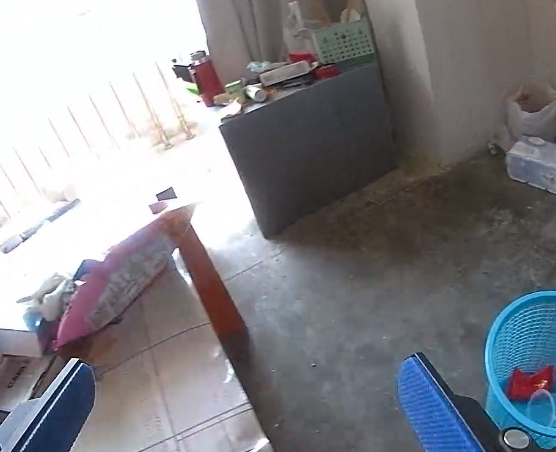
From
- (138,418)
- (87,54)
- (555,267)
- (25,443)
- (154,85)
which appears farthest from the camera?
(154,85)

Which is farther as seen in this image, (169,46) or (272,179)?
(169,46)

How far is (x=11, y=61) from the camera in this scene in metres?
1.686

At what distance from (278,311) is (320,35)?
2.766 ft

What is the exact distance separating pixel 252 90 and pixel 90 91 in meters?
1.474

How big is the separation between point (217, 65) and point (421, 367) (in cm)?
128.9

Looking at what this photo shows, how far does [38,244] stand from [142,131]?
5.982 feet

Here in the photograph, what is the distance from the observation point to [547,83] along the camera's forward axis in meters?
1.112

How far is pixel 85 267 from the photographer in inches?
11.83

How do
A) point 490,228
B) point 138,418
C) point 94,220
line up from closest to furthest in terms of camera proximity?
1. point 138,418
2. point 94,220
3. point 490,228

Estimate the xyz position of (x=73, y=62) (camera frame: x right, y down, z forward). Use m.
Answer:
(-1.192, -1.014, 1.870)

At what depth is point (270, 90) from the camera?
1.093 metres

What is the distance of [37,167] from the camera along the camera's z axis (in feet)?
6.807

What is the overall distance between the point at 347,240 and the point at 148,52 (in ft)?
5.677

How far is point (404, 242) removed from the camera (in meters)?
1.019

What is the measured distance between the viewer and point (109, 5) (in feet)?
5.871

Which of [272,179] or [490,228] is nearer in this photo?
[490,228]

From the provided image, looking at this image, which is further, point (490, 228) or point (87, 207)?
point (490, 228)

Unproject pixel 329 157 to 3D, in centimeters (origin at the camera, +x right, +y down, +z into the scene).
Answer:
(16.6, -22.0, 118.6)

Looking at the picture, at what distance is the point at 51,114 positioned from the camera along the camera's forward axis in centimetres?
195.9

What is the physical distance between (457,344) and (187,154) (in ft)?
5.903

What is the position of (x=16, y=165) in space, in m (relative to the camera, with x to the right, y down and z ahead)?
(-1.679, -0.435, 1.998)

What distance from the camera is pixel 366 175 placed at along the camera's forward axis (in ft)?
4.191
